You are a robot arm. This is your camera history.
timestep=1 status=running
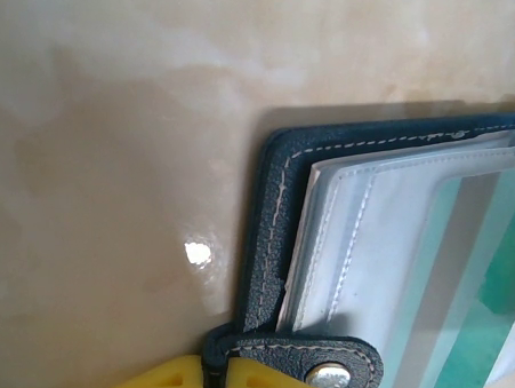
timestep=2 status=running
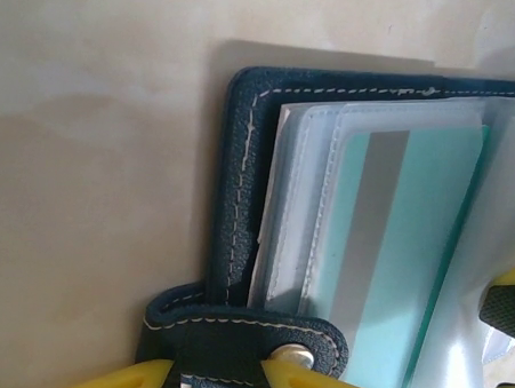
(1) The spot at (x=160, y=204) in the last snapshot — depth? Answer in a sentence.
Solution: The range from the camera to the spot at (x=160, y=204) in the last snapshot is 78 millimeters.
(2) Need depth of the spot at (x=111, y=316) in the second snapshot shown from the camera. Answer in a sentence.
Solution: The spot at (x=111, y=316) in the second snapshot shown appears at a camera distance of 80 millimeters.
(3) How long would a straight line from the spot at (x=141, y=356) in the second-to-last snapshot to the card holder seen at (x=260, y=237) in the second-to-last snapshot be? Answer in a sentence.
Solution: In the real scene, the spot at (x=141, y=356) in the second-to-last snapshot and the card holder seen at (x=260, y=237) in the second-to-last snapshot are separated by 32 millimeters, point to point.
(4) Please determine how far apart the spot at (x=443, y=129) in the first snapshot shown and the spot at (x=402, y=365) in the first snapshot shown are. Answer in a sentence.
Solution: From the spot at (x=443, y=129) in the first snapshot shown to the spot at (x=402, y=365) in the first snapshot shown it is 62 millimeters.
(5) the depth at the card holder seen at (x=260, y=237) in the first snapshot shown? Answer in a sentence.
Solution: The estimated depth of the card holder seen at (x=260, y=237) in the first snapshot shown from the camera is 81 millimeters.
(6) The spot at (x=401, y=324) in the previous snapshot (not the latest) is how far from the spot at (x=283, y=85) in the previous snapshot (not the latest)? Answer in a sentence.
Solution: The distance separating the spot at (x=283, y=85) in the previous snapshot (not the latest) and the spot at (x=401, y=324) in the previous snapshot (not the latest) is roughly 68 millimeters.
